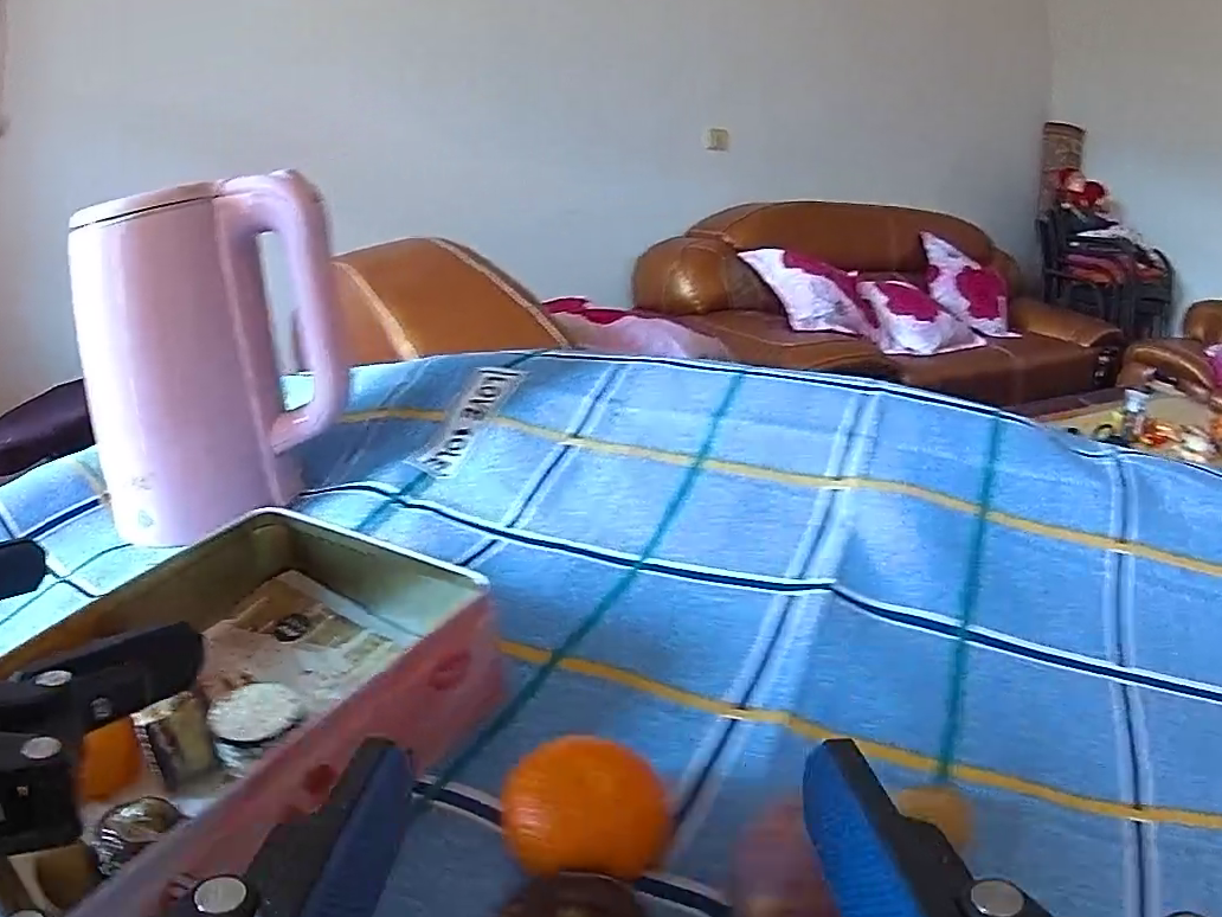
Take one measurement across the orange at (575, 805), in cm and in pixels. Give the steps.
True size: about 4.7 cm
Edges: (503, 801), (670, 812)
Size in pixels = sqrt((670 - 503)^2 + (812 - 801)^2) = 167 px
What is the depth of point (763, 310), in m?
2.262
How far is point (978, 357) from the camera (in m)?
2.265
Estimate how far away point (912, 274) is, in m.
2.641
